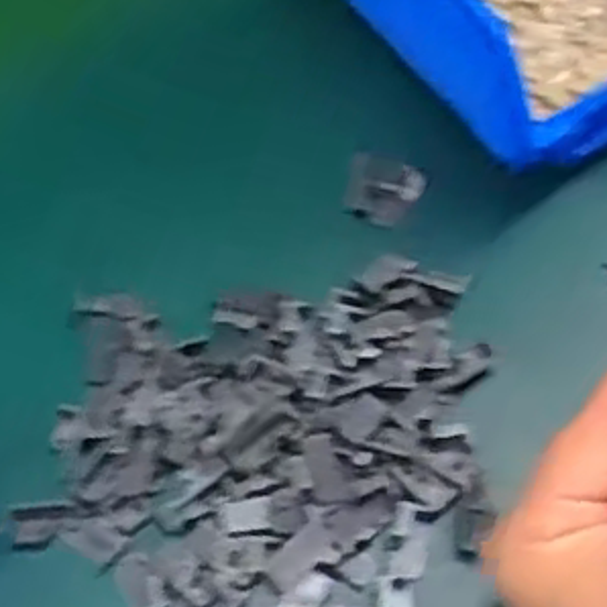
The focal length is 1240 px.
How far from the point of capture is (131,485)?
0.376 meters

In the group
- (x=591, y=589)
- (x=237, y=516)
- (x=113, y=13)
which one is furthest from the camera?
(x=113, y=13)

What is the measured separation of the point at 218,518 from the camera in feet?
1.222

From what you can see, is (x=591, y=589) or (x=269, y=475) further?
(x=269, y=475)

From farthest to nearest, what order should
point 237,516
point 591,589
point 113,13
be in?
1. point 113,13
2. point 237,516
3. point 591,589

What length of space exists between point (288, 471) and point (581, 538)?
12.4 centimetres

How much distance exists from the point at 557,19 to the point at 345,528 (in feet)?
0.691

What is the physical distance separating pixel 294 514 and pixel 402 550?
3.4 centimetres

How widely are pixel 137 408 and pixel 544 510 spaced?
0.150 m

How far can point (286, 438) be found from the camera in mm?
384

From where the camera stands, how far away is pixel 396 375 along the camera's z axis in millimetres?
398

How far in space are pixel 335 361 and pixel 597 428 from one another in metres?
0.128

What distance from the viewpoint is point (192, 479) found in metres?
0.377

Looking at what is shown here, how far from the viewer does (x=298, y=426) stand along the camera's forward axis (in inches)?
15.16

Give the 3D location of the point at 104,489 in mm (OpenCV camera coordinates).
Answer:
(-60, 57, 375)

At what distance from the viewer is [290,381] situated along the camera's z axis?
39.6 centimetres

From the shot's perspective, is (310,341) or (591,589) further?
(310,341)

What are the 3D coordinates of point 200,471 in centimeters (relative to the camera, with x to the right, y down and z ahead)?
(-3.1, 5.1, 37.8)

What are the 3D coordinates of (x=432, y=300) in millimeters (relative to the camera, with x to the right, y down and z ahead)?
(43, -1, 414)

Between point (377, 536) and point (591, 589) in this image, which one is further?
point (377, 536)

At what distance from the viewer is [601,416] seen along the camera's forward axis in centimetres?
28.9

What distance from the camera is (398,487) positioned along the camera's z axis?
0.379 meters

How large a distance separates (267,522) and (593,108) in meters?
0.175
